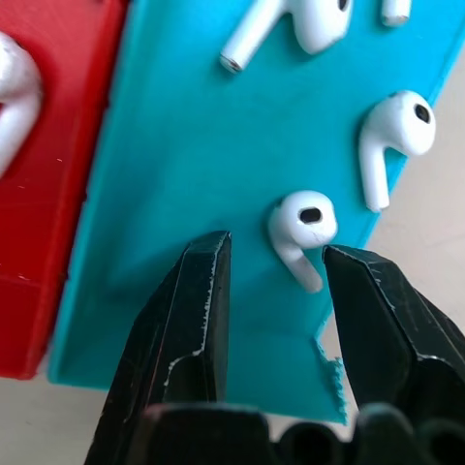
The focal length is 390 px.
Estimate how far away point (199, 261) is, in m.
0.078
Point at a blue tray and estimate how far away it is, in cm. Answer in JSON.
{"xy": [191, 156], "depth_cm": 9.3}
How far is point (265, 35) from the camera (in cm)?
8.6
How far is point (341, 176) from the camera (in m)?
0.103
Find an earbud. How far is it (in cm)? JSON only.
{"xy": [301, 233], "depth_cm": 9.5}
